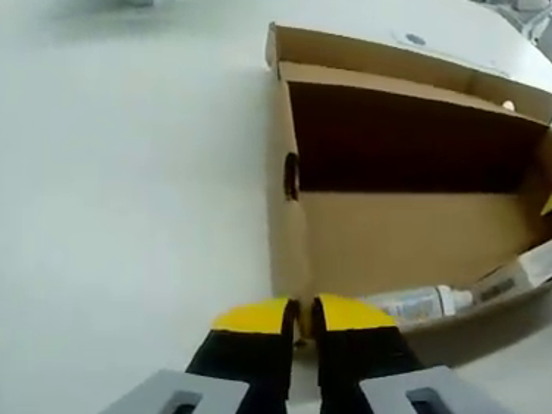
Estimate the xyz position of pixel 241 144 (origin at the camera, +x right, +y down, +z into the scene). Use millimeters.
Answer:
(-31, -55, 270)

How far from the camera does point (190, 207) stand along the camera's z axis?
0.757 feet

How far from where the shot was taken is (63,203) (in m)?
0.214

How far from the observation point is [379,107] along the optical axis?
19.8 centimetres

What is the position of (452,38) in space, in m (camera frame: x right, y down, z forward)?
(0.376, -0.349, 0.509)

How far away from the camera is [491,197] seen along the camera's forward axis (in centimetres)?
27.3

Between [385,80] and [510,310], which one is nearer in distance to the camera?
[510,310]

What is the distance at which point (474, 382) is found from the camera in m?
0.175

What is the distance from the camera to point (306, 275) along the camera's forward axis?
117 millimetres

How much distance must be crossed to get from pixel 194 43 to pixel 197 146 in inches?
7.20

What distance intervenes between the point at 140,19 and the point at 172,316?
1.381ft

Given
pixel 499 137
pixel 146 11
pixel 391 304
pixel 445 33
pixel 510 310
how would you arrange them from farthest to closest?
pixel 445 33 > pixel 146 11 > pixel 499 137 > pixel 510 310 > pixel 391 304

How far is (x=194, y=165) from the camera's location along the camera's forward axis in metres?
0.252

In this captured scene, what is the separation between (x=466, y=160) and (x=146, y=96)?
329 millimetres

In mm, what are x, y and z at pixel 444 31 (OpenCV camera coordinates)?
(366, -374, 523)

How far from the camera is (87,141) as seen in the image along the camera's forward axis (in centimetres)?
24.8

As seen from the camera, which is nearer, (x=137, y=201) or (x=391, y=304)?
(x=391, y=304)

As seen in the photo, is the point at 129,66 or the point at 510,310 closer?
the point at 510,310

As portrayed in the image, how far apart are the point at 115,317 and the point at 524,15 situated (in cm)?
326.7

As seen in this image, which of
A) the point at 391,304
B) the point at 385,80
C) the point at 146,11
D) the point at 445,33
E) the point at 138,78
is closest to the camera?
the point at 391,304

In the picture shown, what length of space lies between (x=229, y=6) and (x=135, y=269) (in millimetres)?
434

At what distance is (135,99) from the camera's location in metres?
0.285

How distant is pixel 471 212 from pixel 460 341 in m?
0.130
